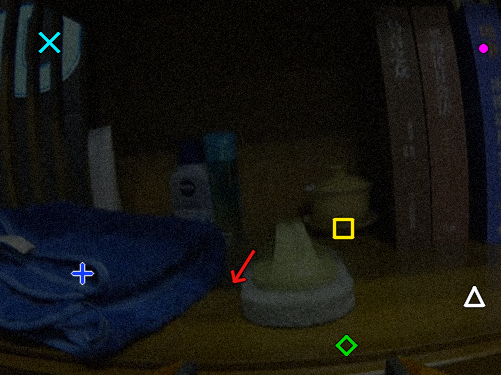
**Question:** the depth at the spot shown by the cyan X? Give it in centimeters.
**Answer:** 42.9 cm

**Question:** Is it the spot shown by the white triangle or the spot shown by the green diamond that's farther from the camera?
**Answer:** the spot shown by the white triangle

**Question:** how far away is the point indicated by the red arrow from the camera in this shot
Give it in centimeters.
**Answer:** 31.6 cm

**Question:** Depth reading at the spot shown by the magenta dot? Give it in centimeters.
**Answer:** 30.3 cm

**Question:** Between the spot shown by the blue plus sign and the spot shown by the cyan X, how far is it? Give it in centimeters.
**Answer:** 37.1 cm

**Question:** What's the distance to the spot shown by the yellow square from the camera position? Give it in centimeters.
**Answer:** 42.3 cm

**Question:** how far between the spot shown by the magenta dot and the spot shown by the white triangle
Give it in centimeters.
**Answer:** 26.1 cm

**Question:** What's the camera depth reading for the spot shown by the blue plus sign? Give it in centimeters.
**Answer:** 23.1 cm

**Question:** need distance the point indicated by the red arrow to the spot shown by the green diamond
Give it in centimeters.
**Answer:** 14.3 cm

